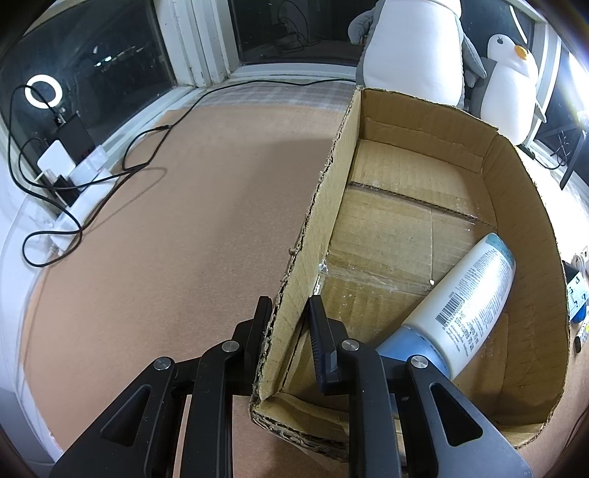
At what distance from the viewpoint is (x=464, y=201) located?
16.4cm

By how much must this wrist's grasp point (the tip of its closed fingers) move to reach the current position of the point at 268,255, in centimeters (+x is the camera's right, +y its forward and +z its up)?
(-1.5, 2.9, 2.8)

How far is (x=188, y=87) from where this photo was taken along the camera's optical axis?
14.94 inches

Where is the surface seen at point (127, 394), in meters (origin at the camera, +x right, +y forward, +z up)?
(-0.054, 0.048, -0.050)

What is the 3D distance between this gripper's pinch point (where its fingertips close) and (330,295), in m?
0.025

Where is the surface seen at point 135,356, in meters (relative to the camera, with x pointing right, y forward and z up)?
(-0.115, 0.124, -0.083)

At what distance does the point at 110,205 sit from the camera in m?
0.215

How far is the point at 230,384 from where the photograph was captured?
6.6 cm

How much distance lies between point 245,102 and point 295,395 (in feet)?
1.278

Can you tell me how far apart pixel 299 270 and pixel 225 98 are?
15.65 inches

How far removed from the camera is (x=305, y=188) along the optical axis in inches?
7.53

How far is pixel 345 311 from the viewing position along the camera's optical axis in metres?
0.129

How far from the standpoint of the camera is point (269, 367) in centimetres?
7.6

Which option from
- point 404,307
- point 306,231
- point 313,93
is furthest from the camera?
point 313,93

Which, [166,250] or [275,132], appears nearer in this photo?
[166,250]

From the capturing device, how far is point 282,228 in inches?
6.74

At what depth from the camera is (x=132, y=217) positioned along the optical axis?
7.74 inches

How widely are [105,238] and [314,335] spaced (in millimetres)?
237

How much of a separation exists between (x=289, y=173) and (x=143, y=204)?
160 mm

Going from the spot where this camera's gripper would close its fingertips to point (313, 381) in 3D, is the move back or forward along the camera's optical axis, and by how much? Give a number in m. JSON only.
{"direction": "back", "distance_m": 0.022}

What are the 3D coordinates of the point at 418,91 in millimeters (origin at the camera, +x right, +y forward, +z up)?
(177, 222, 214)

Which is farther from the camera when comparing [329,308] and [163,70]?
[163,70]

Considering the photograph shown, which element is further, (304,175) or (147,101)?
(147,101)

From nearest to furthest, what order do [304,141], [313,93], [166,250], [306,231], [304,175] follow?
[306,231], [166,250], [304,175], [304,141], [313,93]

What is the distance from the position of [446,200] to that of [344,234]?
106 millimetres

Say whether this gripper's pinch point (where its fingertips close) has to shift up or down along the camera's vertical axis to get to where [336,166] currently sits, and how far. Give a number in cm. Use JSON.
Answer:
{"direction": "up", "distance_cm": 8.2}

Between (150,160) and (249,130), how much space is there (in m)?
0.142
